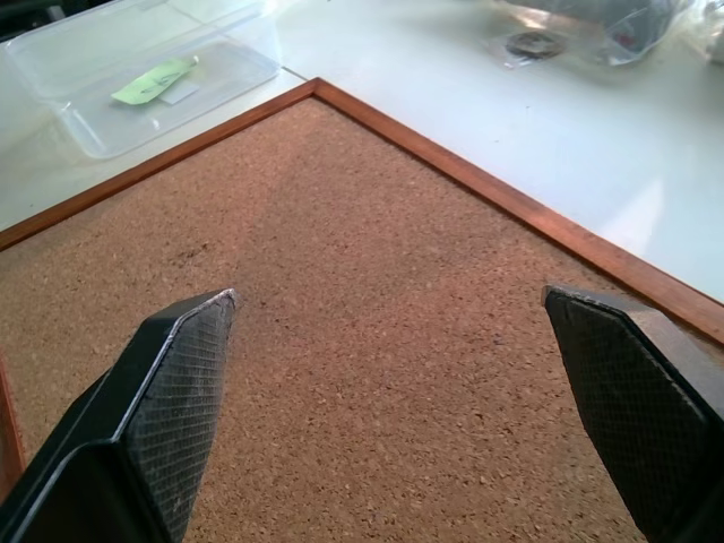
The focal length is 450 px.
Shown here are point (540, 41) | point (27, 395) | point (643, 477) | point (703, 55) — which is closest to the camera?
point (643, 477)

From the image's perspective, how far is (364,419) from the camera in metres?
0.19

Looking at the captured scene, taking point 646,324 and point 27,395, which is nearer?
point 646,324

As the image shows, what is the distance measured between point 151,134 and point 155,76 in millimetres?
110

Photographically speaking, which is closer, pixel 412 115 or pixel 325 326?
pixel 325 326

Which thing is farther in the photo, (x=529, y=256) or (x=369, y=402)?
(x=529, y=256)

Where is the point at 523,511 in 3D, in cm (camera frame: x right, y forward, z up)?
(6.0, 15.8, -8.6)

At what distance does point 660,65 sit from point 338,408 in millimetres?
334

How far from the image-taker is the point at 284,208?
0.28 metres

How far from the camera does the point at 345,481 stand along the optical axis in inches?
6.80

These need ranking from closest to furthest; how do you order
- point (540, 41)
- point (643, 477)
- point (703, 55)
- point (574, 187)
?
point (643, 477), point (574, 187), point (703, 55), point (540, 41)

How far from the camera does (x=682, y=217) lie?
0.23 m

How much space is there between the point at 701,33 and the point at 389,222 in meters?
0.28

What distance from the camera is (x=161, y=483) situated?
0.210 ft

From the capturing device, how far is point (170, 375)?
0.07m

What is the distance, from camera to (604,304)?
3.18 inches

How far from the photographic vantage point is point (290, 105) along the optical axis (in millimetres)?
360

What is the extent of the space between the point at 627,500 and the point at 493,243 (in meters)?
0.18

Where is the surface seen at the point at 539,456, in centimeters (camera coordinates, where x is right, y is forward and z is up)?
(7.0, 16.9, -7.1)

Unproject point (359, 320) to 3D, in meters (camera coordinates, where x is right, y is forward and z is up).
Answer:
(0.001, 0.220, -0.024)

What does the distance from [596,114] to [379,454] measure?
263 millimetres

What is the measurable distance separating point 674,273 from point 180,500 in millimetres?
233

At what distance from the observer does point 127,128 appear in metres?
0.39
